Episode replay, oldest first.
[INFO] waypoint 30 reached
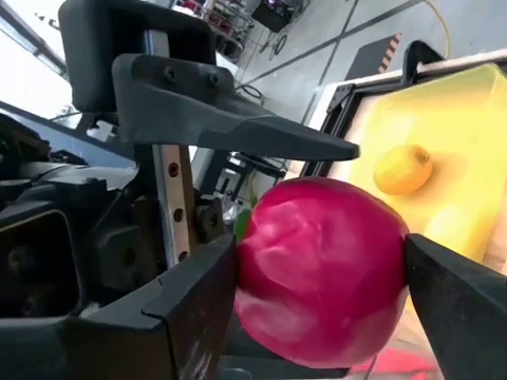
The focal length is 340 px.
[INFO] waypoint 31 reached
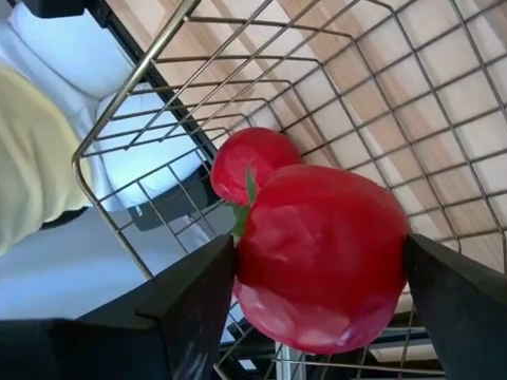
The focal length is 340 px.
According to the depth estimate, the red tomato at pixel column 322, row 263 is 9.7 cm from the camera.
